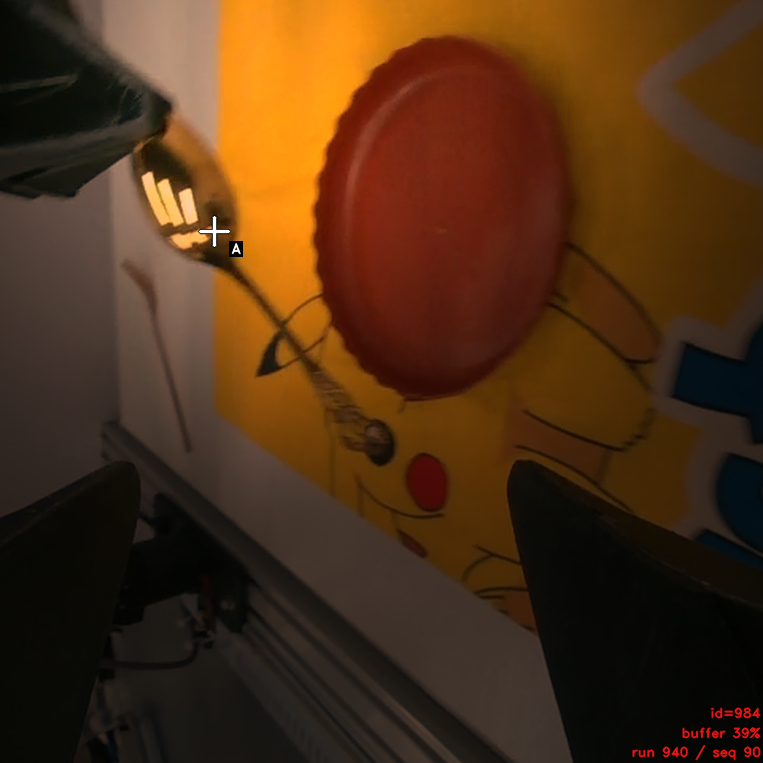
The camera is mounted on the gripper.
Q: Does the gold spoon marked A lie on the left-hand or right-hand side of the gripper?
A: My answer: left.
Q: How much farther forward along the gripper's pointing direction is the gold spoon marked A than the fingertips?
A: About 0.105 meters.
